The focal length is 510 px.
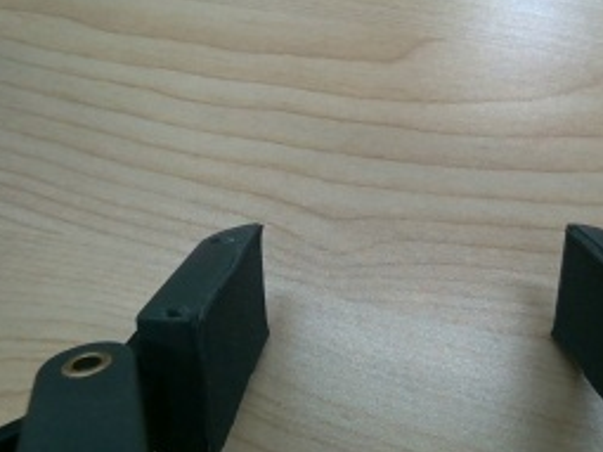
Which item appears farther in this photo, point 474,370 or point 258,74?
point 258,74

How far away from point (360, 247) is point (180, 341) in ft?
0.249

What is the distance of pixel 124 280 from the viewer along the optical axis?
0.146 metres

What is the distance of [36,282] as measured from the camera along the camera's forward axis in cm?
14.9

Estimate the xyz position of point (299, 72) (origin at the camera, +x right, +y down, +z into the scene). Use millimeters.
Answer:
(0, -51, 173)

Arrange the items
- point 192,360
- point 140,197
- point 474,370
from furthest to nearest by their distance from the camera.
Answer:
1. point 140,197
2. point 474,370
3. point 192,360

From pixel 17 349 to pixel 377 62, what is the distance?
133mm

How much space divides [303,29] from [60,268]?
11.0 centimetres

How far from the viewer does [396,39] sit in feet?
0.571

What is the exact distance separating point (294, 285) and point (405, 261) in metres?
0.030

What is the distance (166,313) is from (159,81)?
0.126 m

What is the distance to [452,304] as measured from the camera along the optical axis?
0.419 feet

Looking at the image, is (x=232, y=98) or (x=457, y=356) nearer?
(x=457, y=356)

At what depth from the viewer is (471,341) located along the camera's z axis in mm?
122

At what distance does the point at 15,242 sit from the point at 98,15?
94mm

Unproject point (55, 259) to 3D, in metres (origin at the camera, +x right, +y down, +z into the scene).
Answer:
(-0.067, 0.009, 0.152)

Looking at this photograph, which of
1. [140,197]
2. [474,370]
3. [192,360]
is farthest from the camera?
[140,197]

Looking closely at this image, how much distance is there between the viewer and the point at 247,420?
12.3 cm

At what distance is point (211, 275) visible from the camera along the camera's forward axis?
8.2cm

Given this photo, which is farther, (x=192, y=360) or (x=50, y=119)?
(x=50, y=119)

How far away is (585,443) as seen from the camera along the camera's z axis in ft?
0.353

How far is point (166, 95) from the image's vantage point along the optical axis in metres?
0.176

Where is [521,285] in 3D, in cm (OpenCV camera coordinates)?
(5.7, 1.5, 12.7)
